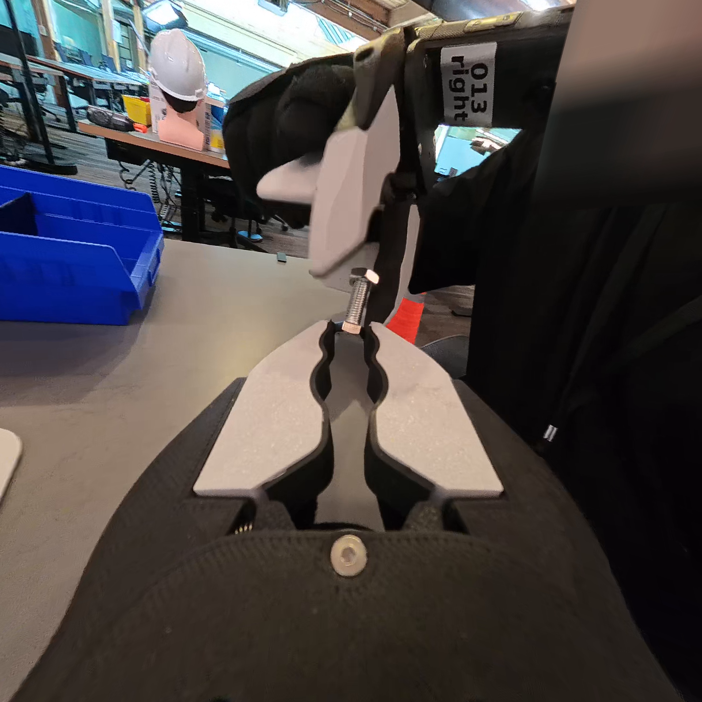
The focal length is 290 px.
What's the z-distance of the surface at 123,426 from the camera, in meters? Around 0.254 m.
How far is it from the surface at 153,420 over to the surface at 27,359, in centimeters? Looks like 14.0 cm.
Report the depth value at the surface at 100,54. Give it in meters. It's 4.767 m away.
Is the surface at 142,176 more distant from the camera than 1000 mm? Yes.
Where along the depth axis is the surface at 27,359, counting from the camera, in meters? Roughly 0.280 m from the viewpoint.
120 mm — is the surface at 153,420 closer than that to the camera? No.
